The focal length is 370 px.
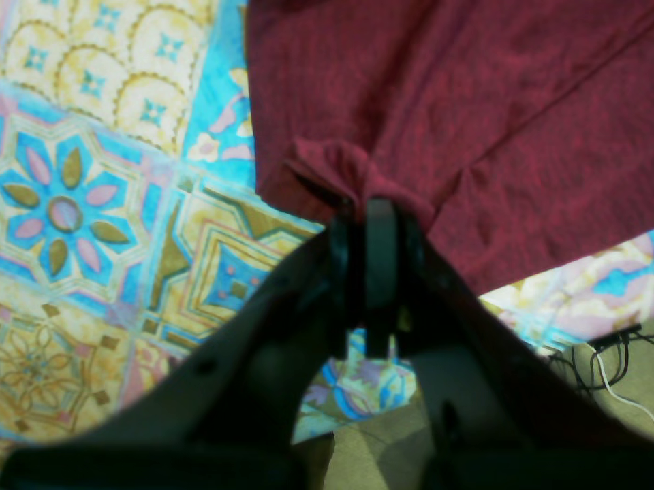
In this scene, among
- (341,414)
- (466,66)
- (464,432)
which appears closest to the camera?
(464,432)

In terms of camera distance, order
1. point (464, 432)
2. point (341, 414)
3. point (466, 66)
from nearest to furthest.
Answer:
point (464, 432), point (466, 66), point (341, 414)

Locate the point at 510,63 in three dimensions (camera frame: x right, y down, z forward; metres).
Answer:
(0.073, -0.072, 0.139)

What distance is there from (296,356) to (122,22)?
0.569ft

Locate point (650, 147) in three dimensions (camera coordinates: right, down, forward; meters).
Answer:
(0.133, -0.040, 0.135)

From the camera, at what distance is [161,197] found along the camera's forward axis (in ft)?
0.612

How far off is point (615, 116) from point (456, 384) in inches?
5.39

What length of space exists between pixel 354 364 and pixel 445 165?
10.5 cm

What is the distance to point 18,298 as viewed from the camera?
0.213m

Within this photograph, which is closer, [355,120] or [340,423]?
[355,120]

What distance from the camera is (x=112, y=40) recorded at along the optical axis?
0.578 feet

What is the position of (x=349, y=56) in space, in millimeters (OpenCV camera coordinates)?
(10, -76, 149)

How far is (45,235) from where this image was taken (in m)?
0.202

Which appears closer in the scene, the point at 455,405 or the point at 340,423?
the point at 455,405

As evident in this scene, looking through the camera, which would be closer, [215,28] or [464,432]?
[464,432]

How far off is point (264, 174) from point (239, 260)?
44 mm

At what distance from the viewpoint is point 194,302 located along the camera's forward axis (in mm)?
194

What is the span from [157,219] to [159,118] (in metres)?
0.047

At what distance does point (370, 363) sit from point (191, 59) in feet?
0.531

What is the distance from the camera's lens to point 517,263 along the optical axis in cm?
14.9

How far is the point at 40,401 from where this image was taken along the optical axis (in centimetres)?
22.3

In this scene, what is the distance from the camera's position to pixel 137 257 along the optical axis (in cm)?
19.5

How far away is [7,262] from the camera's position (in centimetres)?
20.9
